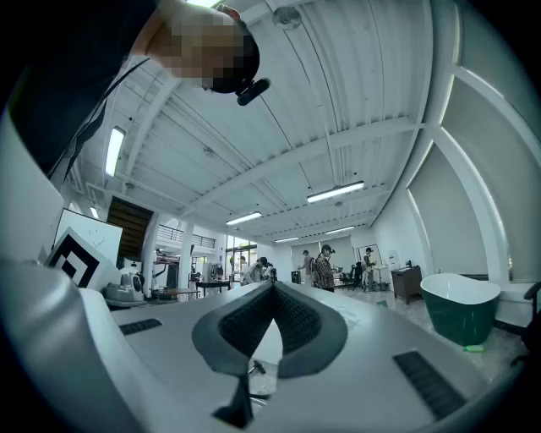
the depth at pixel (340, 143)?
That's 153.7 centimetres.

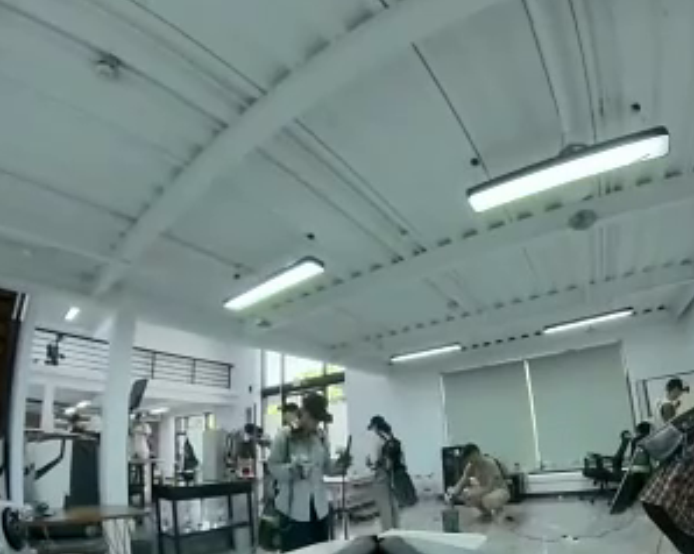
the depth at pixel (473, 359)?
That's 461.6 centimetres.

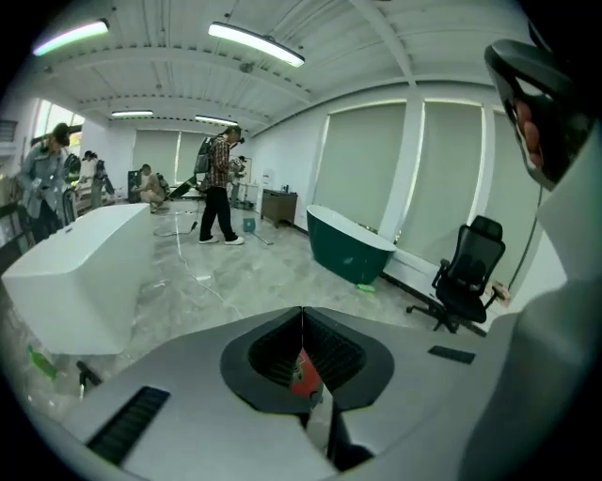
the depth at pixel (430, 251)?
That's 147.4 centimetres.

